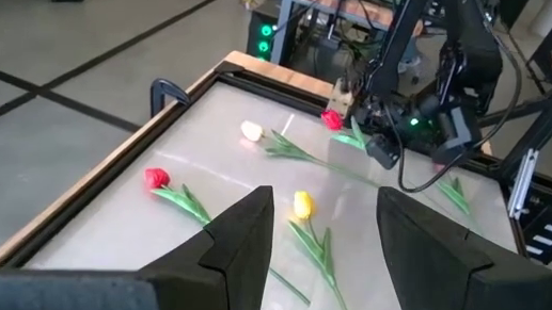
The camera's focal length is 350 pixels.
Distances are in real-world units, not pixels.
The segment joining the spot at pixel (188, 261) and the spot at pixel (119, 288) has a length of 3 cm.
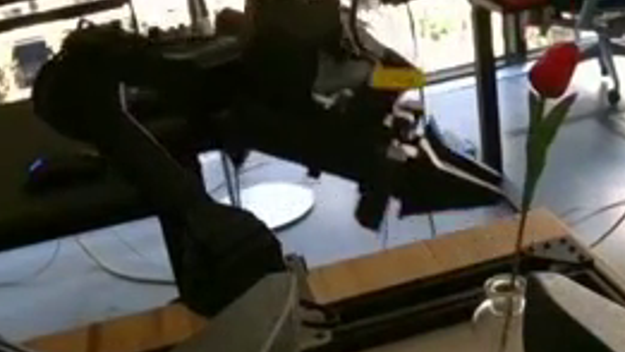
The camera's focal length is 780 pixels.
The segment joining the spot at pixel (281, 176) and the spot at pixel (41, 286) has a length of 103 cm.
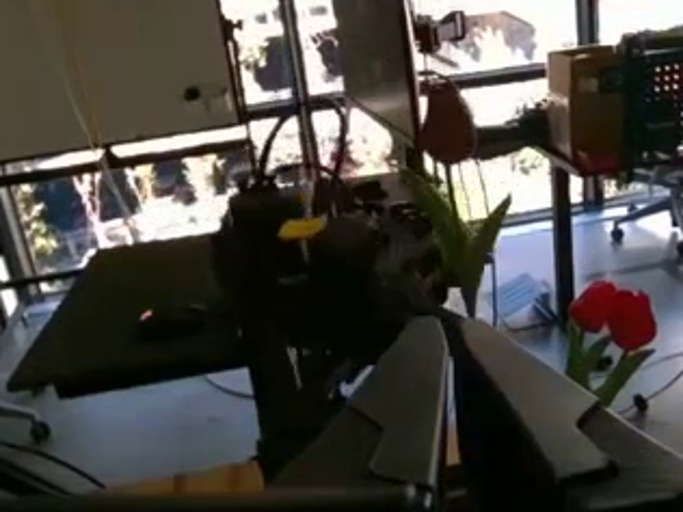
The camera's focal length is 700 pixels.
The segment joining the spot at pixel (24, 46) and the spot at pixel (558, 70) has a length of 226 cm.
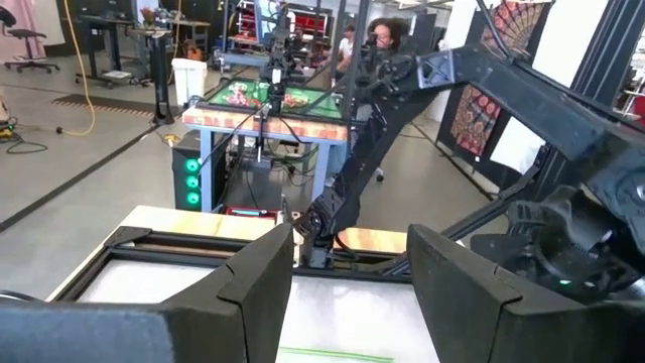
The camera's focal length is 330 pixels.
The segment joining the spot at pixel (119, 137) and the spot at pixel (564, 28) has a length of 402 cm.
